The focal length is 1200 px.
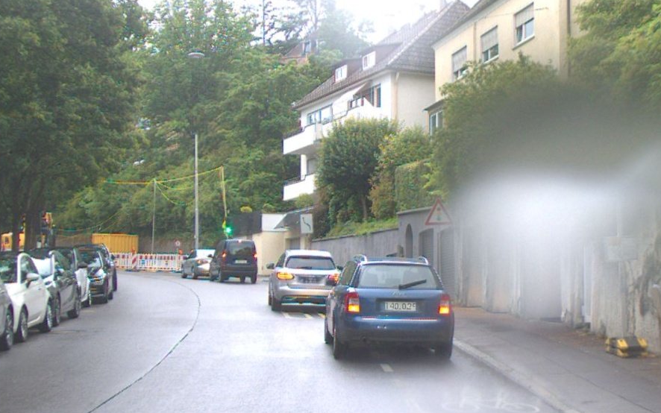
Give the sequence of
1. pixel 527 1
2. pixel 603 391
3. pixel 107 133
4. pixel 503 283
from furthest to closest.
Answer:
pixel 527 1, pixel 107 133, pixel 503 283, pixel 603 391

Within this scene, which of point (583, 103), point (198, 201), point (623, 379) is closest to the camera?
point (623, 379)

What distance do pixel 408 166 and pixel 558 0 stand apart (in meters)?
8.06

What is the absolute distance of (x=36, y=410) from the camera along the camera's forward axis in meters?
11.6

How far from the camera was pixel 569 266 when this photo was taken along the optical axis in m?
22.2

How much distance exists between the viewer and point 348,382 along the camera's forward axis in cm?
1421

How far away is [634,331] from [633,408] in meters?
6.58

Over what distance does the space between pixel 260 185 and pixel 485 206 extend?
5434 centimetres

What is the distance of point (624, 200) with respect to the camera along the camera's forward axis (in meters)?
17.3

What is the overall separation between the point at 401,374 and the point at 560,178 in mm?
7028

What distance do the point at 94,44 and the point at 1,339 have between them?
264 inches

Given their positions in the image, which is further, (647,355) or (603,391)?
(647,355)

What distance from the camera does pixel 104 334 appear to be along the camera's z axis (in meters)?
22.1

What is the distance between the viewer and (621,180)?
56.2ft

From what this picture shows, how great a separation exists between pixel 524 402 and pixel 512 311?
48.0 feet

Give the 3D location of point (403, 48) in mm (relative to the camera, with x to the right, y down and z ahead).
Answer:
(4127, -8440, 67680)

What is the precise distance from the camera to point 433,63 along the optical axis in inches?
2597

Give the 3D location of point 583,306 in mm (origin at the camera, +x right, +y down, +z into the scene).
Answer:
(4591, 1740, 21606)

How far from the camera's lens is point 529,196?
22518 millimetres

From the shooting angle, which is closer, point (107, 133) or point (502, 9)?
point (107, 133)

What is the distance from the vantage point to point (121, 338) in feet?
69.3

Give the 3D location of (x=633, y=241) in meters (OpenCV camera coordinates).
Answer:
(4.37, 0.49, 17.13)

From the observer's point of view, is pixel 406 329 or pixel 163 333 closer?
pixel 406 329
